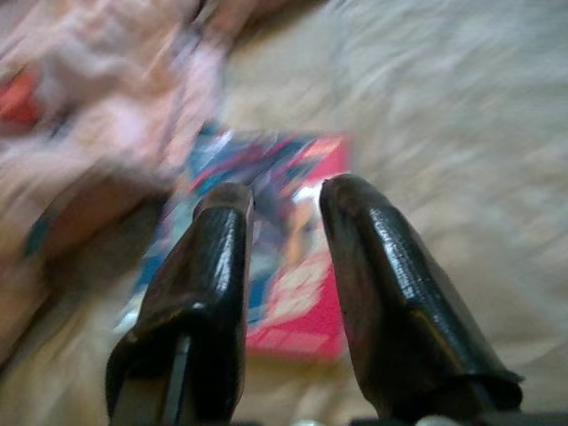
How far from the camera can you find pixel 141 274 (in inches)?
9.80

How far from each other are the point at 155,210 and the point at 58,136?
0.517ft

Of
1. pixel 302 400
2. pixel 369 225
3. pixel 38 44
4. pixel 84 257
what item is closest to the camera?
pixel 369 225

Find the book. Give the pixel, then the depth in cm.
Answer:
(284, 258), 24.9 cm

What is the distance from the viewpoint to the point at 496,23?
457mm

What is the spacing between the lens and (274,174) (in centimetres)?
30.4

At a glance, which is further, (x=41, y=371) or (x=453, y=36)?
(x=453, y=36)

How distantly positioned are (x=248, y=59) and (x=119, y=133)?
20.2 cm

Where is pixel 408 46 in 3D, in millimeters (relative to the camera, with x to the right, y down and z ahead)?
(159, -205, 443)

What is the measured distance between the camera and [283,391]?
204 mm

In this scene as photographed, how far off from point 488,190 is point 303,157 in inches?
5.98

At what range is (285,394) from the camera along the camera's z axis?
204 mm

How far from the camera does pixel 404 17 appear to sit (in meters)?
0.495

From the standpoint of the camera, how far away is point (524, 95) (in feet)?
1.160

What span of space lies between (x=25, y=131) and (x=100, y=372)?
249 millimetres

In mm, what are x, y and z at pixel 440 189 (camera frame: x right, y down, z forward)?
(127, -16, 284)

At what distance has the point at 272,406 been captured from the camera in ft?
0.659

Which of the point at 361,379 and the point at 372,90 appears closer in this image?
the point at 361,379
